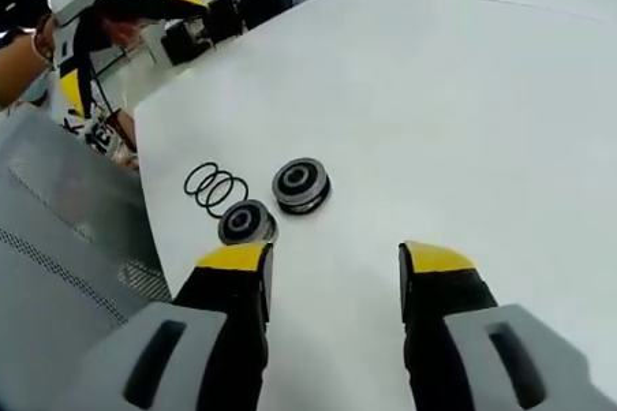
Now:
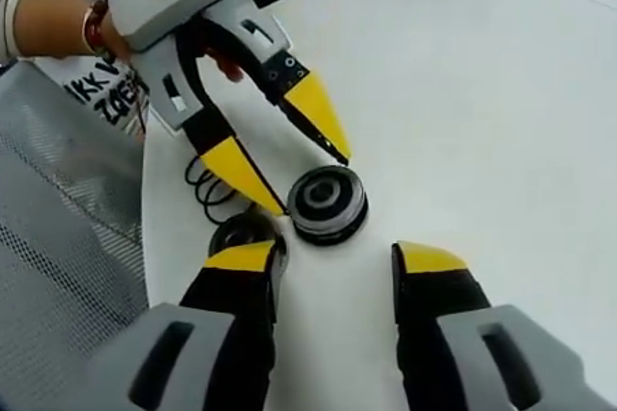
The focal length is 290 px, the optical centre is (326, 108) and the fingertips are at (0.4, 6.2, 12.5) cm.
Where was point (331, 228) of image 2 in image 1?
[305, 199]
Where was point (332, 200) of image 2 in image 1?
[303, 180]
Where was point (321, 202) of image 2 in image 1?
[295, 182]
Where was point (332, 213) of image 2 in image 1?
[303, 188]
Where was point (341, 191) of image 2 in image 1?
[310, 174]
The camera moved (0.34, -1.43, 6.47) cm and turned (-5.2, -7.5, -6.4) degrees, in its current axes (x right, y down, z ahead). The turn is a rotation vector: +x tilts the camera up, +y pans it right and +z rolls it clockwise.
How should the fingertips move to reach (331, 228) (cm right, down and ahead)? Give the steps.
Same point in image 1: (305, 199)
Lens distortion: small
With the camera's turn undone = (305, 199) rotated by (5.2, 7.5, 6.4) degrees = (335, 170)
Disparity in y = 170 − 228 = -58 px
Pixels from centre = 170 − 108 = 62 px
Depth = (focal length × move down − pixels from centre × move ahead) ÷ disparity = (290 × (-1.43) − 62 × 6.47) ÷ (-58) = (-414.7 − 401.14) ÷ (-58) = -815.84 ÷ (-58) = 14.1 cm
Right of the camera ≈ 0.3 cm
Down from the camera ≈ 6.2 cm
Offset = (right, down, depth) − fingertips = (0.3, 6.2, 14.1) − (0.4, 6.2, 12.5) = (-0.1, 0.0, 1.6) cm
Between the fingers? no
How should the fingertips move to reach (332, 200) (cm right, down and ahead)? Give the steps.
Same point in image 1: (303, 180)
Lens distortion: small
With the camera's turn undone = (303, 180) rotated by (5.2, 7.5, 6.4) degrees = (335, 152)
Disparity in y = 152 − 200 = -48 px
Pixels from centre = 152 − 108 = 44 px
Depth = (focal length × move down − pixels from centre × move ahead) ÷ disparity = (290 × (-1.43) − 44 × 6.47) ÷ (-48) = (-414.7 − 284.68) ÷ (-48) = -699.38 ÷ (-48) = 14.6 cm
Right of the camera ≈ 0.3 cm
Down from the camera ≈ 4.8 cm
Offset = (right, down, depth) − fingertips = (0.3, 4.8, 14.6) − (0.4, 6.2, 12.5) = (-0.1, -1.4, 2.1) cm
Between the fingers? no
